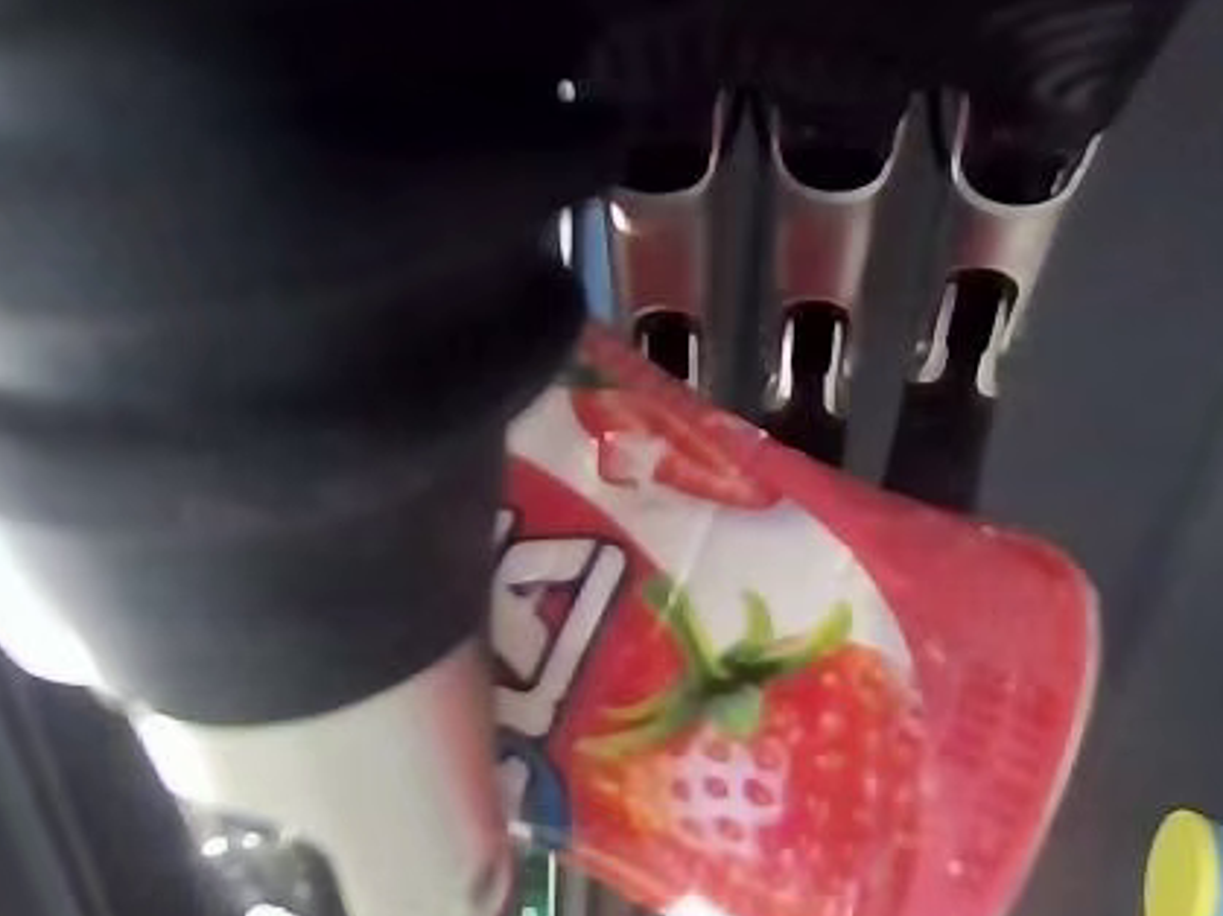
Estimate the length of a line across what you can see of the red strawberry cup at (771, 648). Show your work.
True size ≈ 5.1 cm
Opposite edges: (651, 905), (849, 482)
Apparent size = √((849 − 651)² + (905 − 482)²) = 467 px
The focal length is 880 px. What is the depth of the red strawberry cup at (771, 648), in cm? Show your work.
Depth = focal length × true size / apparent size = 880 × 5.1 / 467 = 9.6 cm
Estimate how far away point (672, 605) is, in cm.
9.2
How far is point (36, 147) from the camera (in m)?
0.040
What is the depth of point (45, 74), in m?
0.038
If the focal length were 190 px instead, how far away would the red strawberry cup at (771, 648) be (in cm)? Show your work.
Depth = focal length × true size / apparent size = 190 × 5.1 / 467 = 2.1 cm
